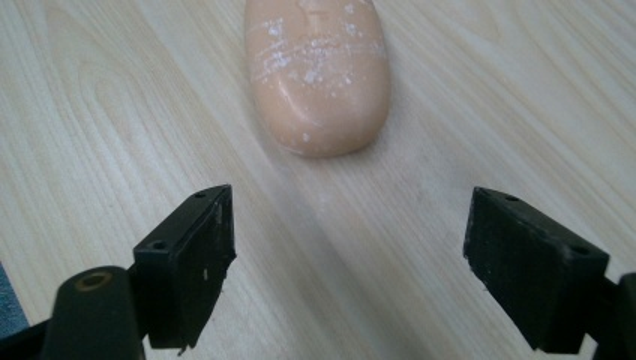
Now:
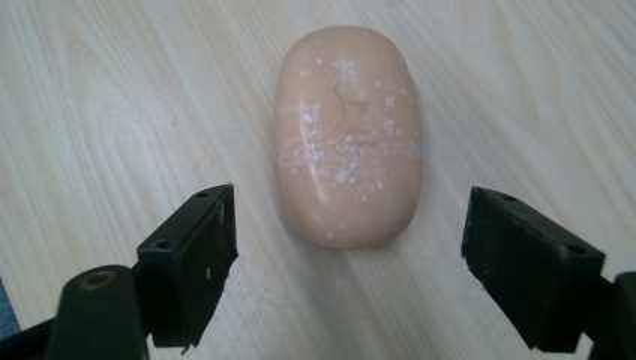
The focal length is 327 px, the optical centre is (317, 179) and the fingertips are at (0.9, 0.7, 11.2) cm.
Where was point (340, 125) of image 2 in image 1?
[304, 33]
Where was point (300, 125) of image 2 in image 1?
[267, 39]
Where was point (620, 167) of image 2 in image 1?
[584, 62]
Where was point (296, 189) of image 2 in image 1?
[268, 97]
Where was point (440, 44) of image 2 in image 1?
out of view
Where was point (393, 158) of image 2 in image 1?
[358, 56]
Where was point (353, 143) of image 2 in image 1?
[318, 46]
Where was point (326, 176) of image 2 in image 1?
[295, 78]
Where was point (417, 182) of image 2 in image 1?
[385, 79]
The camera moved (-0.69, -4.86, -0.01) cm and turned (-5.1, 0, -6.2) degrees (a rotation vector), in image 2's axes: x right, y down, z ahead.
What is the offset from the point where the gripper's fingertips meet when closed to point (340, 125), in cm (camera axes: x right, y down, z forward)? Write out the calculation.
Match in image 1: (304, 33)
Lens distortion: small
With the camera's turn undone = (304, 33) rotated by (5.1, 0, 6.2) degrees = (322, -4)
Shift in y = -4 - 125 = -129 px
Pixels from centre = -4 - 179 = -183 px
Depth = (focal length · move down - pixels from centre · move ahead) / shift = (327 · (-4.86) - (-183) · (-0.01)) / (-129) = (-1589.22 - 1.83) / (-129) = -1591.05 / (-129) = 12.3 cm
Right of the camera = (x - centre x) · depth / focal length = (340 - 317) · 12.3 / 327 = 0.9 cm
Down from the camera = (y - centre y) · depth / focal length = (125 - 179) · 12.3 / 327 = -2.0 cm
From the fingertips = (right, down, depth) - fingertips = (0.9, -2.0, 12.3) - (0.9, 0.7, 11.2) = (0.0, -2.7, 1.1) cm
Between the fingers? no
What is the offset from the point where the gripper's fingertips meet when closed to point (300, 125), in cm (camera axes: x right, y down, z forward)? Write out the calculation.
Match in image 1: (267, 39)
Lens distortion: small
With the camera's turn undone = (267, 39) rotated by (5.1, 0, 6.2) degrees = (282, -2)
Shift in y = -2 - 125 = -127 px
Pixels from centre = -2 - 179 = -181 px
Depth = (focal length · move down - pixels from centre · move ahead) / shift = (327 · (-4.86) - (-181) · (-0.01)) / (-127) = (-1589.22 - 1.81) / (-127) = -1591.03 / (-127) = 12.5 cm
Right of the camera = (x - centre x) · depth / focal length = (300 - 317) · 12.5 / 327 = -0.6 cm
Down from the camera = (y - centre y) · depth / focal length = (125 - 179) · 12.5 / 327 = -2.1 cm
From the fingertips = (right, down, depth) - fingertips = (-0.6, -2.1, 12.5) - (0.9, 0.7, 11.2) = (-1.5, -2.8, 1.3) cm
Between the fingers? no
